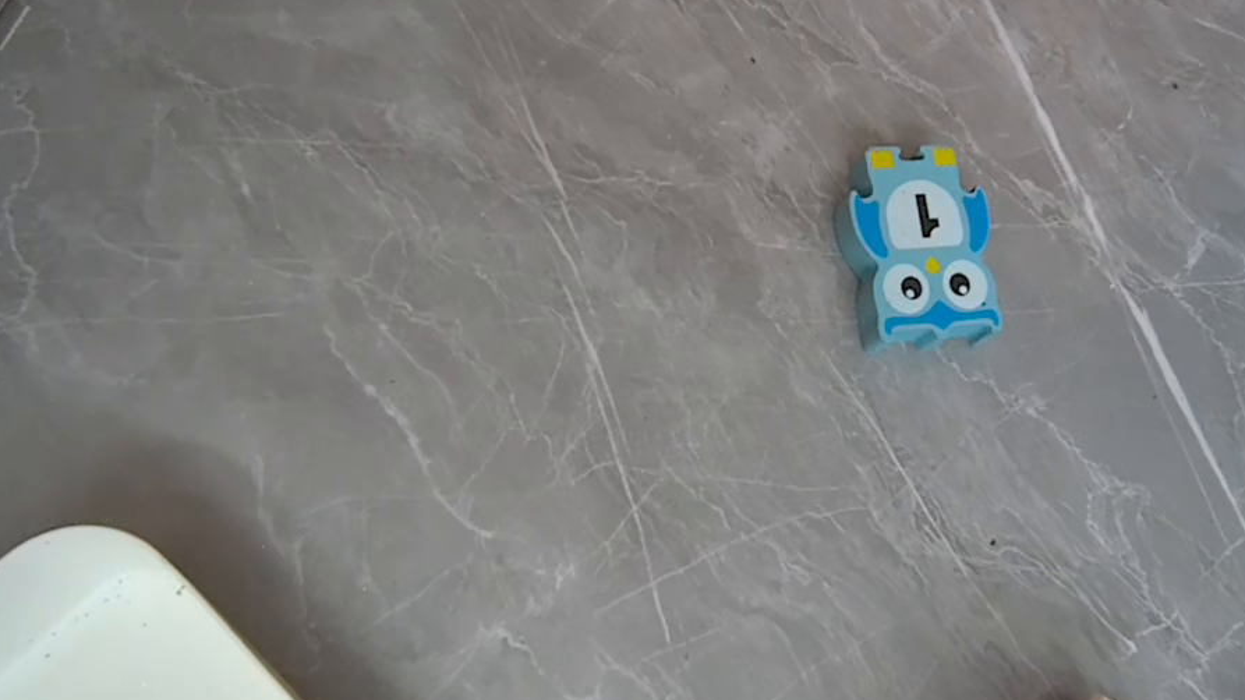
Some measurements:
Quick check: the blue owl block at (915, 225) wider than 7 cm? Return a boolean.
false
